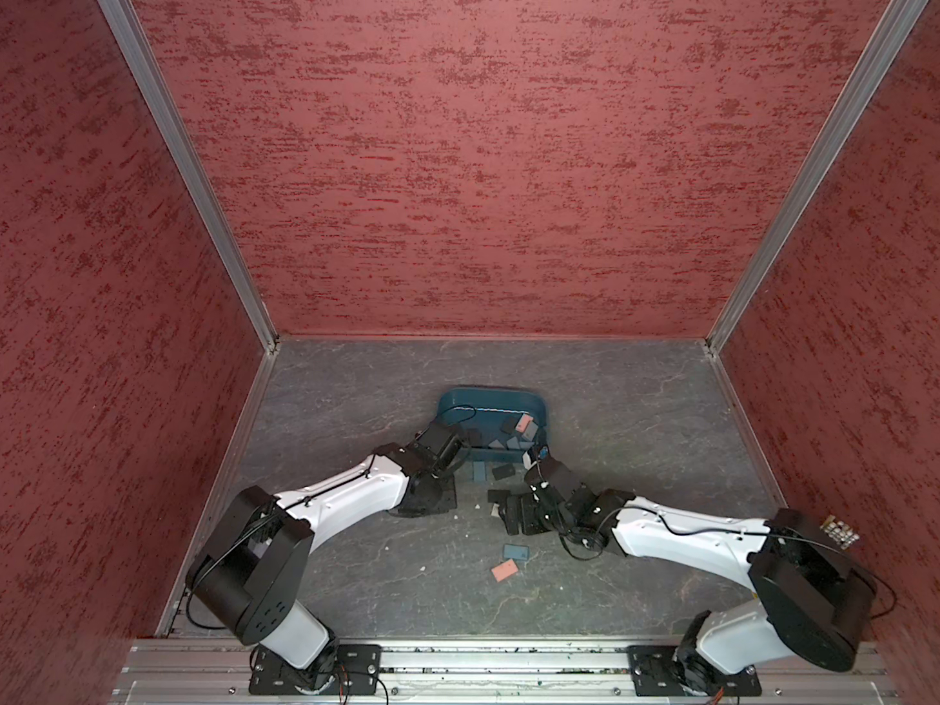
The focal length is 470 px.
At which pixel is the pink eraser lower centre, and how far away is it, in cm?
(508, 569), 85.4 cm
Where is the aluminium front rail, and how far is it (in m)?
(410, 669), 0.769 m
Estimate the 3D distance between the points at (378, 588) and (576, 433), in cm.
52.5
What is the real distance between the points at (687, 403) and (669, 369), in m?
0.106
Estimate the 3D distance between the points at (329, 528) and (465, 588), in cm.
41.7
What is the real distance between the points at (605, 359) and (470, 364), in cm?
34.7
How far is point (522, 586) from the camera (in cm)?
84.3
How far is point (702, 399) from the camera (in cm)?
112.5
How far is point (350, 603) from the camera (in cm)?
82.4
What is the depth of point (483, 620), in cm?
80.7
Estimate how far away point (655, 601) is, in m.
0.832
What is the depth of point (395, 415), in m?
1.080
